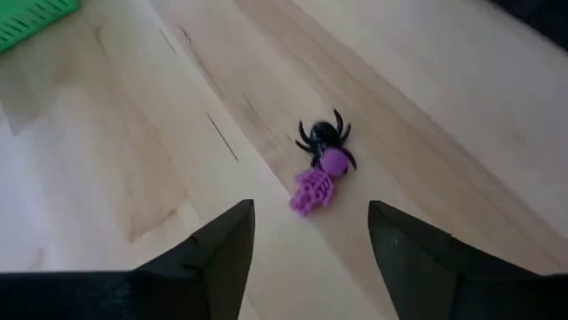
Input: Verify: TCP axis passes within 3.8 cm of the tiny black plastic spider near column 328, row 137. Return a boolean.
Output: true
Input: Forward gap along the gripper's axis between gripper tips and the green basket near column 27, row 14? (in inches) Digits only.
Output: 5
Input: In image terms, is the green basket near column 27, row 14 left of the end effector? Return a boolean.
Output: true
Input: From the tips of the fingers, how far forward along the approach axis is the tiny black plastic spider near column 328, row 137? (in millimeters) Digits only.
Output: 41
